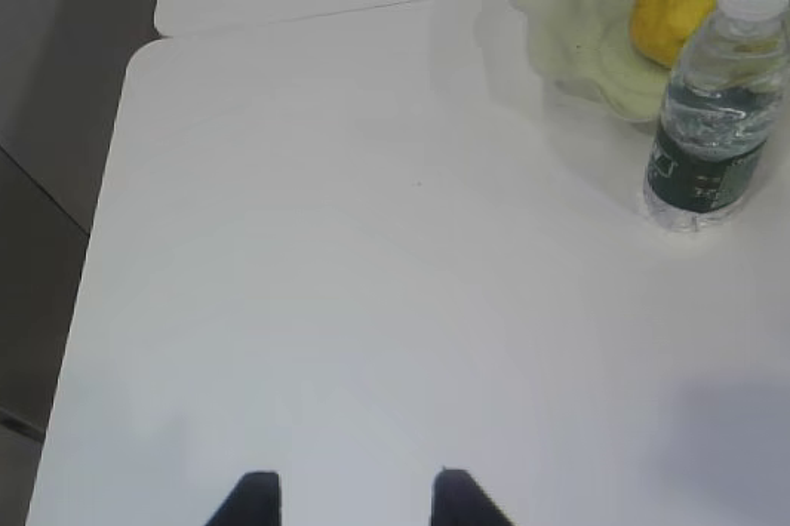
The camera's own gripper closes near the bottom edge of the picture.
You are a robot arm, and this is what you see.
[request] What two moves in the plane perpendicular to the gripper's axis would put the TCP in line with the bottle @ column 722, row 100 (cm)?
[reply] 19.4 centimetres right / 4.8 centimetres up
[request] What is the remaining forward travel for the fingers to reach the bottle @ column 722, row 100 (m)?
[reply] Approx. 0.301 metres
